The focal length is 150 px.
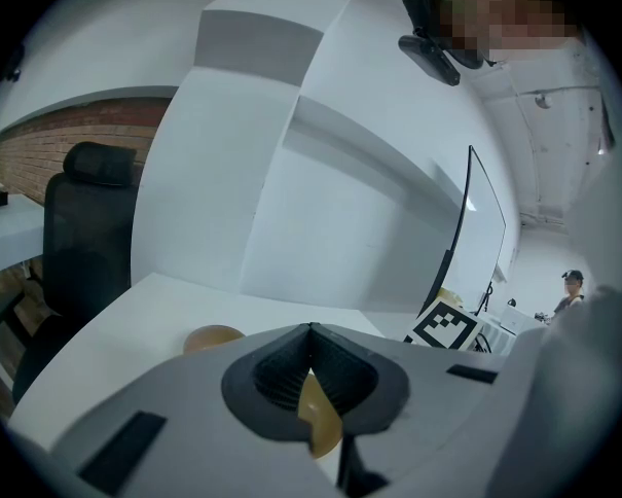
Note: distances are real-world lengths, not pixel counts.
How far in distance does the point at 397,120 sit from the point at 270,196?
25.67 inches

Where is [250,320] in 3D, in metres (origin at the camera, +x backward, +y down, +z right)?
(-0.369, 0.188, -0.158)

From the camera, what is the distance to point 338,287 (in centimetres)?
79.4

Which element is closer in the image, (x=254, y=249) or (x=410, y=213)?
(x=254, y=249)

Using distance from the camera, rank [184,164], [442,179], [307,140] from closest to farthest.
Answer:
[184,164] < [307,140] < [442,179]

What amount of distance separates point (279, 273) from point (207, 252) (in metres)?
0.34

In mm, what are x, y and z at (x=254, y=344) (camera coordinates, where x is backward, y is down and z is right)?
(-71, 50, -29)

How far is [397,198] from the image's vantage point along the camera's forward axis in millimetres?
778

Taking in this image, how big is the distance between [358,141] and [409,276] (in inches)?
34.10

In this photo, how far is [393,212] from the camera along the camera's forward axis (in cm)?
78.9

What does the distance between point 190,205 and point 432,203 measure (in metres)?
1.27

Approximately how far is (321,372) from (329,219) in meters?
0.65

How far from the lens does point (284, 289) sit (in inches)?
28.07

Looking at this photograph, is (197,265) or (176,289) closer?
(176,289)

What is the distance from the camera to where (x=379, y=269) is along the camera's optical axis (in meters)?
0.84

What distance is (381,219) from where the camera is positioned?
77.7 centimetres

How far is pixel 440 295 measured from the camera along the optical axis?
54.1 cm

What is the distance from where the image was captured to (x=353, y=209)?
71.9 centimetres

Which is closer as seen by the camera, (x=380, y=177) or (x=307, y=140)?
(x=307, y=140)

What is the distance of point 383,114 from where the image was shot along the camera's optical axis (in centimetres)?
49.8

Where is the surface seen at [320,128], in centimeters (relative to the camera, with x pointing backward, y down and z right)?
(-58.4, -53.2, 4.4)

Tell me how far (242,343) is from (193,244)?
45.8 centimetres

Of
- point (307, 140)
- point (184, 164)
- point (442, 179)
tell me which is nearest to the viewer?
point (184, 164)
